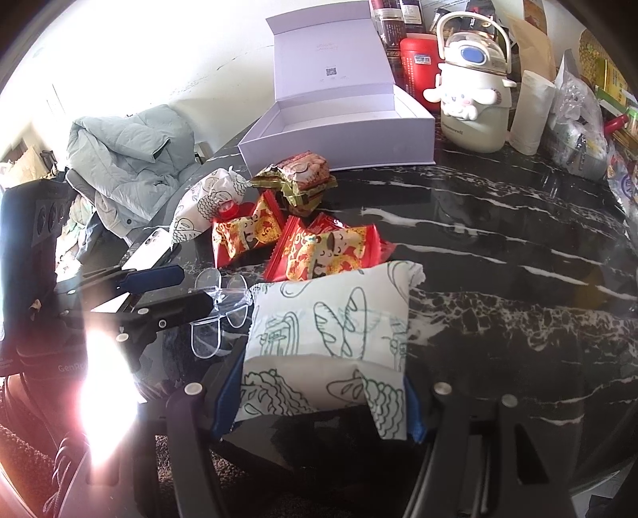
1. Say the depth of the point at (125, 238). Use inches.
Looks like 25.9 in.
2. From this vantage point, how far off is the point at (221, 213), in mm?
Roughly 218 mm.
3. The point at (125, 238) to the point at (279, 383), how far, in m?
I'd say 0.889 m.
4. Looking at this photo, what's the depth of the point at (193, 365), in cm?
Somewhere near 15.9 cm.
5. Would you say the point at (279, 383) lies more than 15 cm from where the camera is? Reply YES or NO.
NO
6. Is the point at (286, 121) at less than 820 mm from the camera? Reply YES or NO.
YES
